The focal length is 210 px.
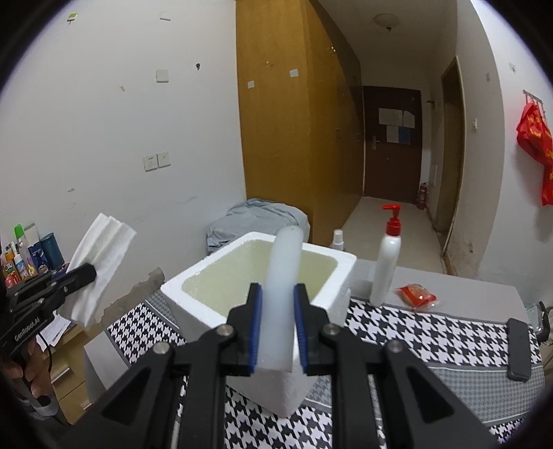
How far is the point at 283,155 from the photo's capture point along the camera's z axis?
4.742ft

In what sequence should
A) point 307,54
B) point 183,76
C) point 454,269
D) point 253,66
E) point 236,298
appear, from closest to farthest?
point 236,298, point 183,76, point 307,54, point 253,66, point 454,269

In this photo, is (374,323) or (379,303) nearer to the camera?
(374,323)

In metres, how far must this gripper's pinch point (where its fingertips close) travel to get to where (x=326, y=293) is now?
0.085

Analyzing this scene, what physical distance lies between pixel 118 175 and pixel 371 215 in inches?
115.90

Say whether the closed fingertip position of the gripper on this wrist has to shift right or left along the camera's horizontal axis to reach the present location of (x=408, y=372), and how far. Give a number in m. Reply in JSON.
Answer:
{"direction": "right", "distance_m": 0.046}

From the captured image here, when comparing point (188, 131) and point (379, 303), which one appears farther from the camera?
point (188, 131)

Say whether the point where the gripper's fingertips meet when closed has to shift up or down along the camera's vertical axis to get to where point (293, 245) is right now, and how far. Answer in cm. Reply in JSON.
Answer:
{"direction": "up", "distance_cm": 2.9}

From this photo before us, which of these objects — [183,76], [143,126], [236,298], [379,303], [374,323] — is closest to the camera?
[236,298]

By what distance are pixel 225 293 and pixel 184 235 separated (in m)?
1.122

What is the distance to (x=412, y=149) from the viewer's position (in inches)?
111.48

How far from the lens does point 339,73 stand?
1663mm

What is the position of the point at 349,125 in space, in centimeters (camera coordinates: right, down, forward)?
(85.7, -129.5, 217.2)

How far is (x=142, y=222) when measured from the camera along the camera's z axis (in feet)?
3.293

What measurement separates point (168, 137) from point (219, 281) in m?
1.116

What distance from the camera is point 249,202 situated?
170.6 centimetres

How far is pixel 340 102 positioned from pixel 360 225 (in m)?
1.504

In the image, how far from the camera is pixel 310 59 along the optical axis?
1.086m

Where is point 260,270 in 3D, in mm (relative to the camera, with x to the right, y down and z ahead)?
(-26, 55, 327)

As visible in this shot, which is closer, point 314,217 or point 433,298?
point 433,298

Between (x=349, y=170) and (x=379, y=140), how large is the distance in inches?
53.77

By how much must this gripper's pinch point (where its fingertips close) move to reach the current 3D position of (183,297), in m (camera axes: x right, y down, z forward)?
(-0.098, 0.029, 0.069)

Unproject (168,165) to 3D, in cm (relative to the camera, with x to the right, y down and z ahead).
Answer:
(-62.9, -40.2, 107.1)

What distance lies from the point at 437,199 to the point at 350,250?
154.3 cm

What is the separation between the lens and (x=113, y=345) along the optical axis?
28.3 centimetres

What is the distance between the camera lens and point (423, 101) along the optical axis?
2.338 m

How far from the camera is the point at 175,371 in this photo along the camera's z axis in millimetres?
61
